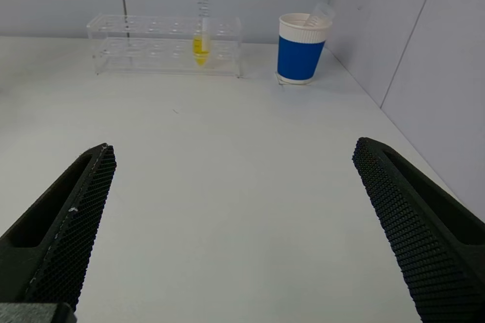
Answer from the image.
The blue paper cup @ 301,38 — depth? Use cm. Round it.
45 centimeters or so.

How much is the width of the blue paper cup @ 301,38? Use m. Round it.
It's about 0.07 meters across.

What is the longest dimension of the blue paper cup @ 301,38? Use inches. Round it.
Looks like 4 inches.

